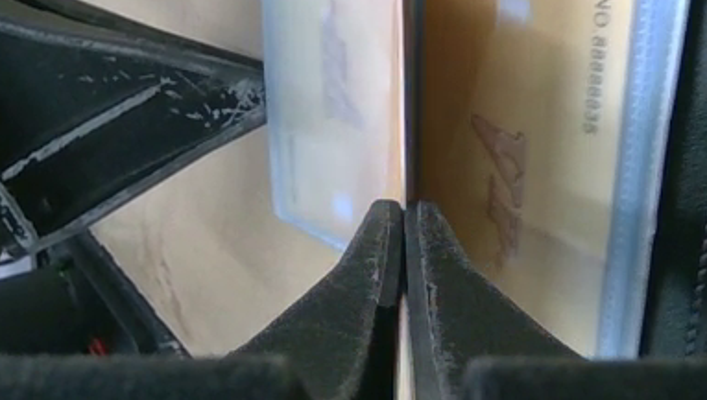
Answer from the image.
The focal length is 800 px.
Can you tell how far the spot at (x=85, y=200) is from the camera? Report lengths in inches. Reply in plain English.
Answer: The depth is 9.1 inches.
Guess how far the spot at (x=318, y=45) is from the lens. Report lengths in inches. Reply in plain English.
Answer: Approximately 8.1 inches.
How much distance separates the camera from the spot at (x=239, y=338)? Report lengths in inches. Reply in plain English.
Answer: It's roughly 13.4 inches from the lens.
